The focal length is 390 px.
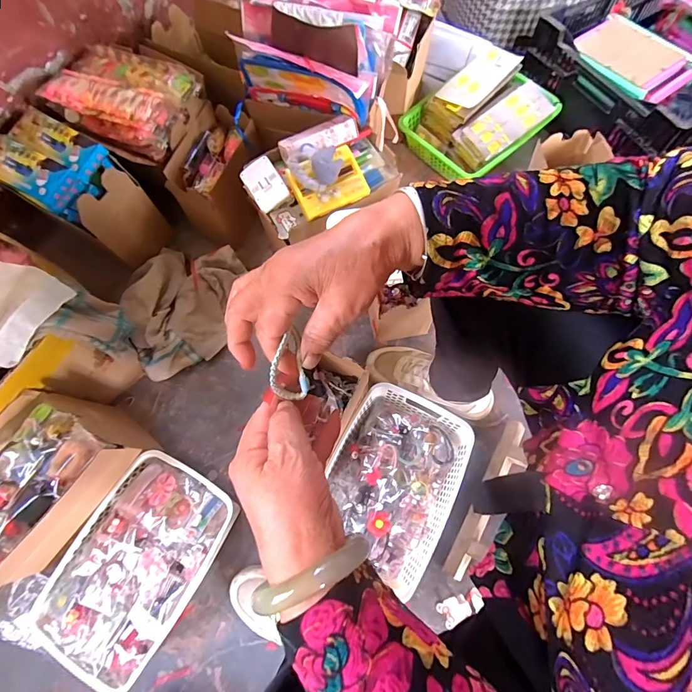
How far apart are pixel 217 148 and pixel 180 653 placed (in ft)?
2.97

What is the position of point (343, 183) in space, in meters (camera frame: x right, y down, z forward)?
(-0.005, -0.266, 0.648)

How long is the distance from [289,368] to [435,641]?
18.9cm

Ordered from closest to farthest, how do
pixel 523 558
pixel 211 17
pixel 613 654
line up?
pixel 613 654
pixel 523 558
pixel 211 17

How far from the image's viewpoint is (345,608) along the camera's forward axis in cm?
20.8

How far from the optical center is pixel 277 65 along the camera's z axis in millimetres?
643

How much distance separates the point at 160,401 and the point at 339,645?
69.2cm

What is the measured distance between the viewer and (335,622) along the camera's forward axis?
20.3 centimetres

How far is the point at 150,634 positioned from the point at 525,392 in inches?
24.10

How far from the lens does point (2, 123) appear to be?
29.21 inches

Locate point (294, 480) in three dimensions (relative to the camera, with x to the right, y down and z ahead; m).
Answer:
(-0.030, 0.077, 0.226)

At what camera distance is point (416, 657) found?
212 millimetres

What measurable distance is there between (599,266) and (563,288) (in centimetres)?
2.7

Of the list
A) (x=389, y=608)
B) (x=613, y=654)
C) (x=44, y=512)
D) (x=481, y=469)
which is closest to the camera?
(x=613, y=654)

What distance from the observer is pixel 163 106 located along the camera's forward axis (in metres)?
0.73

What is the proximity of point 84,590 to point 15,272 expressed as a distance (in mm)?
475

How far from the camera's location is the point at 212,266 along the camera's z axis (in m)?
0.81

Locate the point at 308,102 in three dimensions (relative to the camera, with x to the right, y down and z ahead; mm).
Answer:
(-66, -429, 695)

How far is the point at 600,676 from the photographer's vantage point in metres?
0.19

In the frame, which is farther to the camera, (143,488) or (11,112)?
(11,112)

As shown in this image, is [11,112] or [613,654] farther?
[11,112]

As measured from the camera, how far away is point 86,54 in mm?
790

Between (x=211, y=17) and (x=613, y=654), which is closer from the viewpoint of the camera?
(x=613, y=654)
